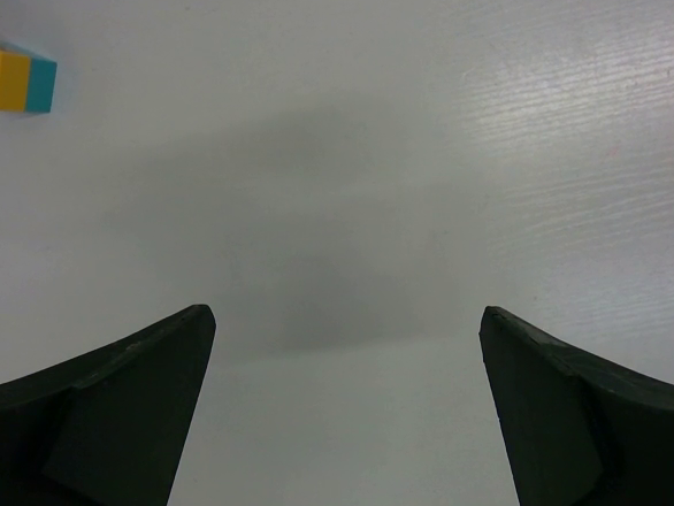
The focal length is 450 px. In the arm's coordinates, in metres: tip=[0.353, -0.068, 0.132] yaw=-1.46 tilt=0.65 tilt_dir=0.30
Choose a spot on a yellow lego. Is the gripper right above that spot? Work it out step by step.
Yellow lego: at (9, 66)
Where the gripper would land: (384, 239)
Error right in the image ≈ -0.203 m
Error up in the image ≈ 0.101 m
Image right, in the arm's axes = (cos(yaw), sin(yaw)) = (cos(-1.46), sin(-1.46)) = (0.111, -0.994)
Image up, in the arm's axes = (-sin(yaw), cos(yaw)) = (0.994, 0.111)
Move = error right × image right + error up × image up = -0.203 × (0.111, -0.994) + 0.101 × (0.994, 0.111) = (0.078, 0.213) m
New position = tip + move = (0.353, -0.068) + (0.078, 0.213) = (0.431, 0.145) m
Distance to move = √(0.078² + 0.213²) = 0.227 m
Lined up (within 0.02 m)? 0.227 ≥ 0.02, so no
